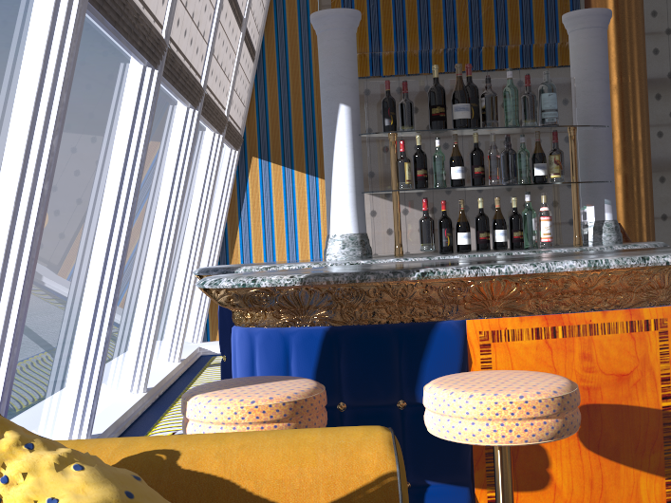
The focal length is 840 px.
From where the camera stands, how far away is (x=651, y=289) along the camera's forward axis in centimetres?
266

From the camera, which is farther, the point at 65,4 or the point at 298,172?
the point at 298,172

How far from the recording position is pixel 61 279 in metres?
23.0

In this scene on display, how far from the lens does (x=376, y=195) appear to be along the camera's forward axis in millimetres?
3887

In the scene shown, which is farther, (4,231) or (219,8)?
(219,8)

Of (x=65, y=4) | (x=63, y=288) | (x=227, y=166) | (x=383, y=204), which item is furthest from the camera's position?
(x=63, y=288)

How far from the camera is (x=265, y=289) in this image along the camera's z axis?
2.55 metres

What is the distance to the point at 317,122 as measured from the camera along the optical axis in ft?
30.1

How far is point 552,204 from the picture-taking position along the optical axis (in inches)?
160

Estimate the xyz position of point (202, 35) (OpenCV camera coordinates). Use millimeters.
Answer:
(-928, -1506, 5827)

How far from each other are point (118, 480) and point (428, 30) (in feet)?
28.2

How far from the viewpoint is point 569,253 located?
3090mm

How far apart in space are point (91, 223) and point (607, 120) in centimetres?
2101

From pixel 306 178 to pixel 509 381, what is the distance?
23.5 ft

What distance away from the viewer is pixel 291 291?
2.53m

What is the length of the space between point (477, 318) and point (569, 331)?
0.96 ft

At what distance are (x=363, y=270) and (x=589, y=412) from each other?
0.83 meters

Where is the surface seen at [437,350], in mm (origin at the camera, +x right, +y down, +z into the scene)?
(307, 300, 2562)

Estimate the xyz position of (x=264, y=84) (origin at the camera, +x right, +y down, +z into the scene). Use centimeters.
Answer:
(-78, -182, 916)

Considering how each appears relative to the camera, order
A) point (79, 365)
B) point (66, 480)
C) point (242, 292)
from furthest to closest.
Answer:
point (79, 365), point (242, 292), point (66, 480)

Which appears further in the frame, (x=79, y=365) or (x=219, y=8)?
(x=219, y=8)

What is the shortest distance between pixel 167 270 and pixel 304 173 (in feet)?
10.7

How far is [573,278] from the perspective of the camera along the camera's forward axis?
8.39 feet
